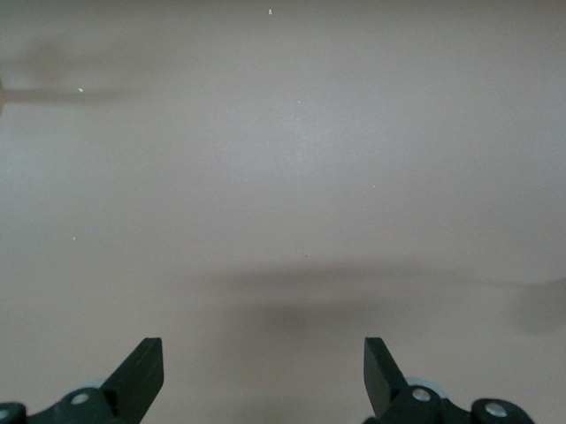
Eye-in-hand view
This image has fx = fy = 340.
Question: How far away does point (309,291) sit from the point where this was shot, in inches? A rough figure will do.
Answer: It's about 22 inches away.

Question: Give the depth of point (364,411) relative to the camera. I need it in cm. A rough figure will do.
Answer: That's 56 centimetres.

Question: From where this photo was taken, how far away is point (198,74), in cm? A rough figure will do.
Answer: About 53 centimetres from the camera.

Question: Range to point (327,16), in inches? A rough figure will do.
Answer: Looks like 20 inches.

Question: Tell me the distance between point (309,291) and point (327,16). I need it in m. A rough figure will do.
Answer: Somewhere around 0.42 metres.

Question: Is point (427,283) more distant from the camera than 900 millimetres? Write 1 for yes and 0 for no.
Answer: 0

